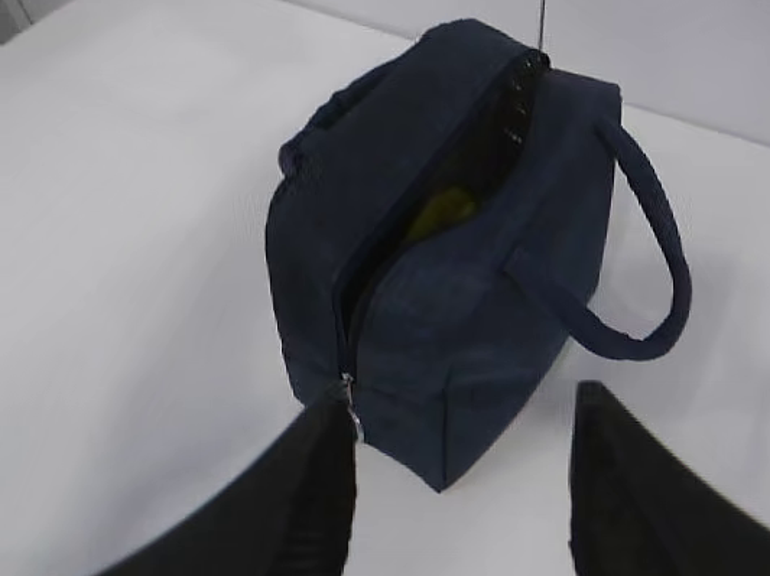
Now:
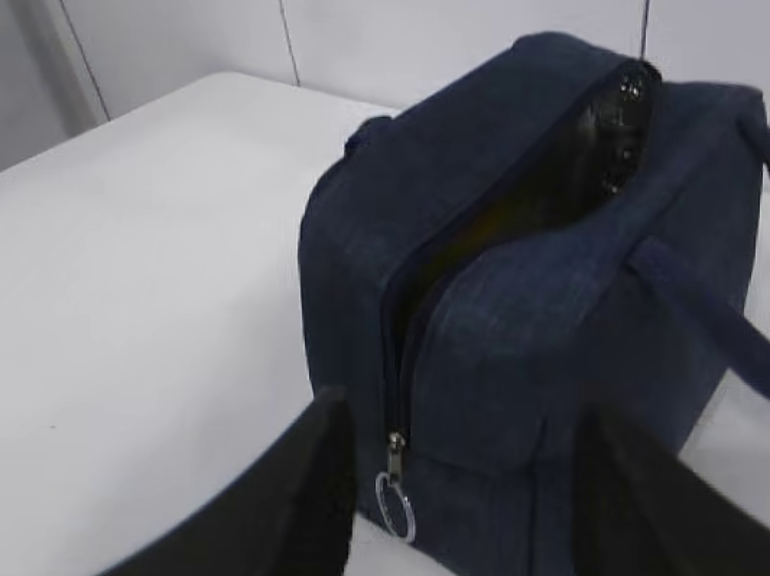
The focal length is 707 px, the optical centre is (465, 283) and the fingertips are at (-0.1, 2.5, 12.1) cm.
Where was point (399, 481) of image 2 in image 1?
[350, 405]
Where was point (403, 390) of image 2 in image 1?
[351, 349]
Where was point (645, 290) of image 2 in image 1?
[515, 286]
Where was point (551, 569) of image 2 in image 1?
[459, 455]
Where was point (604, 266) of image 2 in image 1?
[486, 272]
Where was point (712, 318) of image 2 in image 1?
[560, 307]
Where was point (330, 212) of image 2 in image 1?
[289, 222]
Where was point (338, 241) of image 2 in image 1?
[296, 246]
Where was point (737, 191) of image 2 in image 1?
[592, 184]
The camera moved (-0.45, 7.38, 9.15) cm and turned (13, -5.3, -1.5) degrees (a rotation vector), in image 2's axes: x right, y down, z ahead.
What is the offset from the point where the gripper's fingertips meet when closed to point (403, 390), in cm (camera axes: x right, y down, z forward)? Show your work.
Match in image 1: (351, 349)
Lens distortion: small
With the camera's turn undone = (351, 349) rotated by (-13, 5.3, 1.5) degrees = (410, 513)
Disparity in y = 513 - 390 = 123 px
Pixels from centre = 513 - 283 = 230 px
Depth = (focal length × move down - pixels from centre × move ahead) / disparity = (707 × 7.38 - 230 × 9.15) / 123 = (5217.66 - 2104.5) / 123 = 3113.16 / 123 = 25.3 cm
Right of the camera = (x - centre x) × depth / focal length = (403 - 465) × 25.3 / 707 = -2.2 cm
Down from the camera = (y - centre y) × depth / focal length = (390 - 283) × 25.3 / 707 = 3.8 cm
From the fingertips = (right, down, depth) - fingertips = (-2.2, 3.8, 25.3) - (-0.1, 2.5, 12.1) = (-2.1, 1.3, 13.2) cm
Would the fingertips close on that exact spot? no
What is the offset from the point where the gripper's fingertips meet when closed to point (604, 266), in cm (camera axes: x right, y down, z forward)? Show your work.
Match in image 1: (486, 272)
Lens distortion: small
With the camera's turn undone = (486, 272) rotated by (-13, 5.3, 1.5) degrees = (551, 437)
Disparity in y = 437 - 266 = 171 px
Pixels from centre = 437 - 283 = 154 px
Depth = (focal length × move down - pixels from centre × move ahead) / disparity = (707 × 7.38 - 154 × 9.15) / 171 = (5217.66 - 1409.1) / 171 = 3808.56 / 171 = 22.3 cm
Right of the camera = (x - centre x) × depth / focal length = (604 - 465) × 22.3 / 707 = 4.4 cm
Down from the camera = (y - centre y) × depth / focal length = (266 - 283) × 22.3 / 707 = -0.5 cm
From the fingertips = (right, down, depth) - fingertips = (4.4, -0.5, 22.3) - (-0.1, 2.5, 12.1) = (4.5, -3.0, 10.2) cm
Would the fingertips close on that exact spot? no
